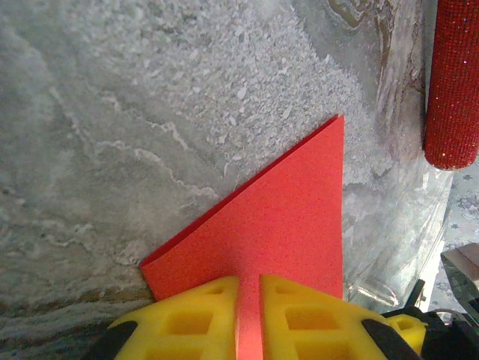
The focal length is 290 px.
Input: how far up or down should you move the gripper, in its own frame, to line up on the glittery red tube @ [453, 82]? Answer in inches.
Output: 1.8 up
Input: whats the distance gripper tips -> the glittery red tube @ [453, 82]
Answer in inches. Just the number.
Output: 8.0
